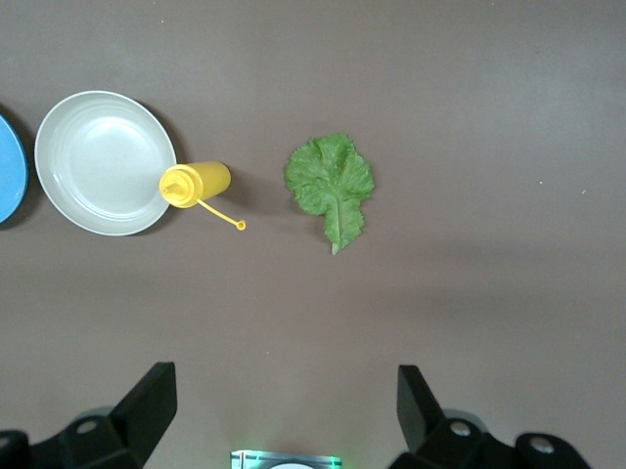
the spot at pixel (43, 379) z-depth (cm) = 63.4
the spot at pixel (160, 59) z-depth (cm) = 51.1
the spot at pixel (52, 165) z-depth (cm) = 53.3
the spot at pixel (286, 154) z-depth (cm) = 53.9
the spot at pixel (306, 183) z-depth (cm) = 52.9
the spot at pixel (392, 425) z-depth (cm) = 64.2
